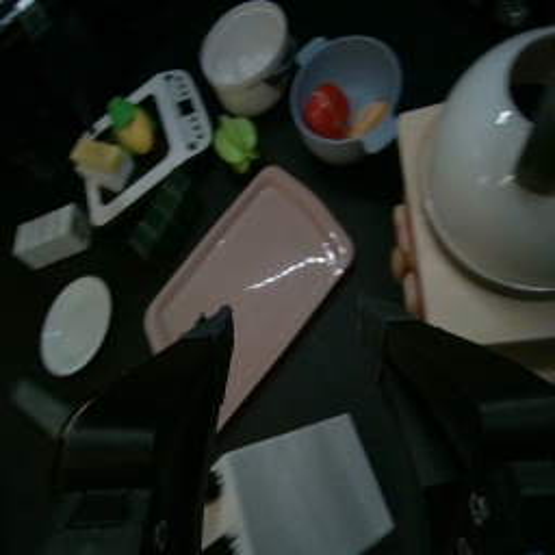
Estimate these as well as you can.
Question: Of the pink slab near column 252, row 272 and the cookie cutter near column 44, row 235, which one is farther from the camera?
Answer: cookie cutter

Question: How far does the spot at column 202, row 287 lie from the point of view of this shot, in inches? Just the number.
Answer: 16.0

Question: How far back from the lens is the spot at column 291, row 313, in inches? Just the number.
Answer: 14.3

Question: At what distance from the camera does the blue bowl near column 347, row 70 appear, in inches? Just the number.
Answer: 17.0

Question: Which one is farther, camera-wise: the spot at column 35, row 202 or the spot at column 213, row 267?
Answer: spot at column 35, row 202

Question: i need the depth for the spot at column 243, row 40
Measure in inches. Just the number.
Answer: 18.6

